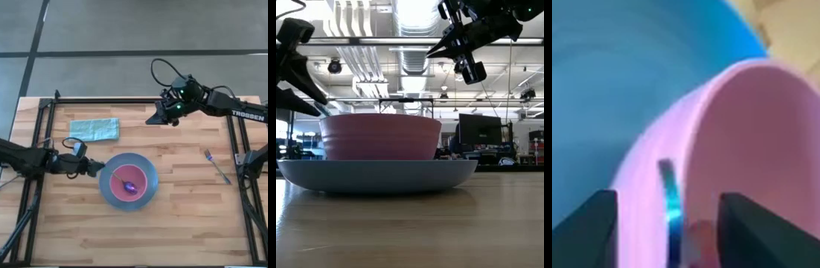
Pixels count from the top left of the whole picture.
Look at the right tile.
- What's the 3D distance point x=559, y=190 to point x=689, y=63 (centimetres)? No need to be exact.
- roughly 12 cm
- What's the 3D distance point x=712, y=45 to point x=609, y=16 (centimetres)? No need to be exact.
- roughly 7 cm
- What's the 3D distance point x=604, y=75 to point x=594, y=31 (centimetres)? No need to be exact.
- roughly 2 cm
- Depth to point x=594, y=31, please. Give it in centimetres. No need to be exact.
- roughly 29 cm
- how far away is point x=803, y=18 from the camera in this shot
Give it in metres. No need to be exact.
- roughly 0.57 m
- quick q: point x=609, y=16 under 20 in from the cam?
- yes
